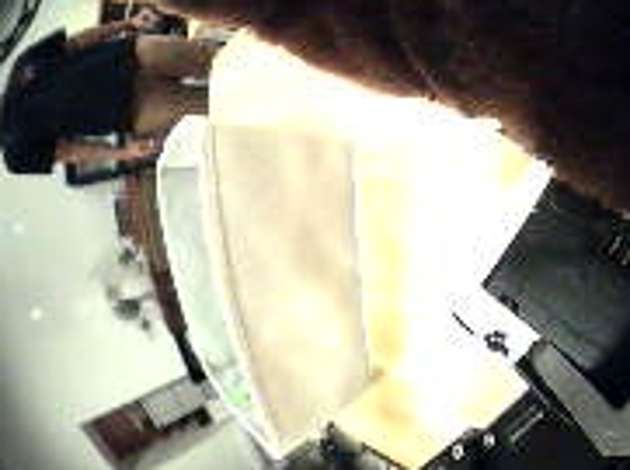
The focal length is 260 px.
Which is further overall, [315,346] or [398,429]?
[398,429]

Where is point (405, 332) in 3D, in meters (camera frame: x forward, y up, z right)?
(0.264, -0.108, 0.096)

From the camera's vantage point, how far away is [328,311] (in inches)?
10.13

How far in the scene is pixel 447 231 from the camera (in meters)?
0.207

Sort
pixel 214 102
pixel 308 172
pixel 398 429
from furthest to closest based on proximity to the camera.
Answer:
pixel 214 102
pixel 398 429
pixel 308 172

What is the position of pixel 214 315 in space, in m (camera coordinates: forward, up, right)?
(0.415, -0.124, -0.167)

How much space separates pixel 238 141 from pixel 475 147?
179 mm

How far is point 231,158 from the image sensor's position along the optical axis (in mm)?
189

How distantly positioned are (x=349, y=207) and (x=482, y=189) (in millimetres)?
132

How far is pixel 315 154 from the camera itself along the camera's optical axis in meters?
0.237

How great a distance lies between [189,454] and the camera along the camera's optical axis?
8.150 ft

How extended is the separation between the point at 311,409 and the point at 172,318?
92.32 inches

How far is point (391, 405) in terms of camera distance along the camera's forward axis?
307 millimetres

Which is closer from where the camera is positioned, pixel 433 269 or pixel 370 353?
pixel 433 269

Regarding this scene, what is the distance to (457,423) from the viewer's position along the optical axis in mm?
226

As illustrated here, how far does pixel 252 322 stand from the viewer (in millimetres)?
206

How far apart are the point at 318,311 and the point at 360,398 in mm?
216

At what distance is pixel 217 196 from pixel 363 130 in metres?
0.159

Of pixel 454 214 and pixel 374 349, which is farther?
pixel 374 349

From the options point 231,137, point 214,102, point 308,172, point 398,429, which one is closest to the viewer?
point 231,137

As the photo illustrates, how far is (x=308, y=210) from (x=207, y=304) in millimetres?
271

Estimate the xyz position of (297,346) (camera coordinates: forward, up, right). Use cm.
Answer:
(23.6, -10.2, -2.0)

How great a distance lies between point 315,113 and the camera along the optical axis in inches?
12.31
